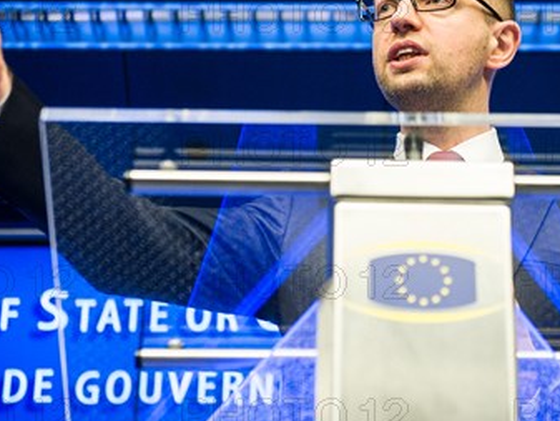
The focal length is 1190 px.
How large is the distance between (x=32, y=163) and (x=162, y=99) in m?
2.39

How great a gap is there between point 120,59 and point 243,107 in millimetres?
367

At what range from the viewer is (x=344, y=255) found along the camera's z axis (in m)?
0.84

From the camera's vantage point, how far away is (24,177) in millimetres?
1014

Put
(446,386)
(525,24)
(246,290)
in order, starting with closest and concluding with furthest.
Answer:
1. (446,386)
2. (246,290)
3. (525,24)

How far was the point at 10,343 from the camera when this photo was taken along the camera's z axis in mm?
3119

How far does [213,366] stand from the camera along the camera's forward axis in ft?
2.95

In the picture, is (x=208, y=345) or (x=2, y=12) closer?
(x=208, y=345)

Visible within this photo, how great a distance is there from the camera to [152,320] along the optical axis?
881mm

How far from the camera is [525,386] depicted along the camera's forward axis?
847mm

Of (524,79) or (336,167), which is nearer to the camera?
(336,167)

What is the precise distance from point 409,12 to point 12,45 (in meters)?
1.97

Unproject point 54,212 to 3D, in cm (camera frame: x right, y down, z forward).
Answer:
(-17, 0, 92)

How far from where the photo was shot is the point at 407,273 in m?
0.84

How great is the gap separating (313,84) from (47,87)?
753 mm

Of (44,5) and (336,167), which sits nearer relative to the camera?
(336,167)

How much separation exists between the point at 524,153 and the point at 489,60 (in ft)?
2.73

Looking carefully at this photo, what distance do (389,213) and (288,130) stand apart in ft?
0.33

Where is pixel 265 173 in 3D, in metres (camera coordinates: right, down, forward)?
(-0.01, -0.03, 0.88)

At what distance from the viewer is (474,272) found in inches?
32.9

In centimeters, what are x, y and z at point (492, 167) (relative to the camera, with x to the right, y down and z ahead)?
(16, -3, 87)

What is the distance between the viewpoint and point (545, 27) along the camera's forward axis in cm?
316

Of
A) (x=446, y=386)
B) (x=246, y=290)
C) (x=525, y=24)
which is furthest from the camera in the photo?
(x=525, y=24)
